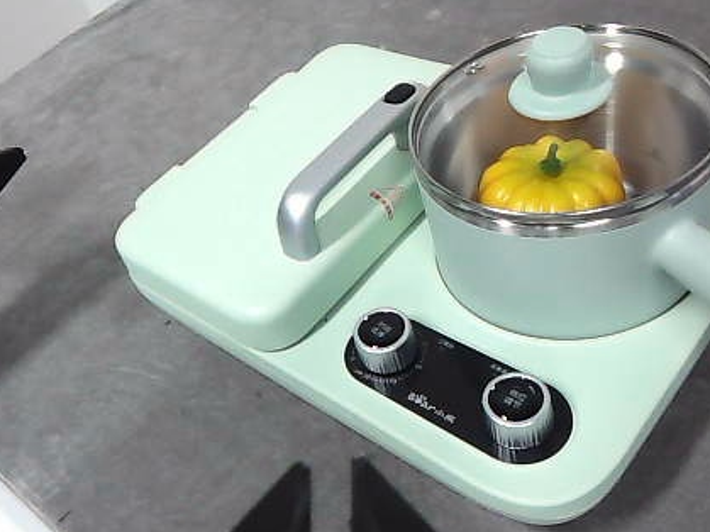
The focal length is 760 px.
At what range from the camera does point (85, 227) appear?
2.200 feet

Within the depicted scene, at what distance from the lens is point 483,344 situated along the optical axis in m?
0.42

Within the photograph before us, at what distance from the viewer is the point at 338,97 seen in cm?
55.3

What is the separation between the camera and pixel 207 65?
816mm

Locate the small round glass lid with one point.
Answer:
(570, 114)

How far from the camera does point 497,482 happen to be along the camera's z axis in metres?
0.36

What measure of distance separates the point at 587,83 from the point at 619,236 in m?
0.08

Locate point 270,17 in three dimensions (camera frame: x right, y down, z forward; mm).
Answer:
(-94, -273, 855)

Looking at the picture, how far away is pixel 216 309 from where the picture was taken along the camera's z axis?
0.45 metres

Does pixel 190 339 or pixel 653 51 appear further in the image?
pixel 190 339

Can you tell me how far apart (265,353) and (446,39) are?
417 millimetres

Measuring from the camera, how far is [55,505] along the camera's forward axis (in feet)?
1.57

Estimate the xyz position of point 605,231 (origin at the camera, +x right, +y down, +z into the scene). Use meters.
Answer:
(0.114, -0.016, 0.356)

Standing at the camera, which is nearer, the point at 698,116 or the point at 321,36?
the point at 698,116

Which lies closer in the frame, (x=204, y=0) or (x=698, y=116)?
(x=698, y=116)

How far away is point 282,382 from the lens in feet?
1.50

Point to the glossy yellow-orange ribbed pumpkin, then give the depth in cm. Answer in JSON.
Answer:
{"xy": [551, 175], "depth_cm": 42.9}

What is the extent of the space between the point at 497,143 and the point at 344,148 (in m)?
0.09

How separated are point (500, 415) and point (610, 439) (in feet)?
0.17
